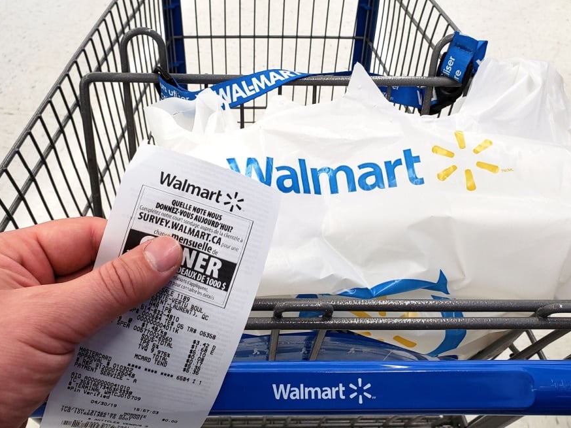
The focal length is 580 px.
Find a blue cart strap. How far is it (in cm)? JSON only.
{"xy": [274, 79], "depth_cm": 62.8}
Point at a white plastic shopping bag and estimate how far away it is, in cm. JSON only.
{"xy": [424, 193], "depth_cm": 50.0}
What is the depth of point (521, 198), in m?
0.496
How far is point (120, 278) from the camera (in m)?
0.387
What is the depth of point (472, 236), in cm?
48.3
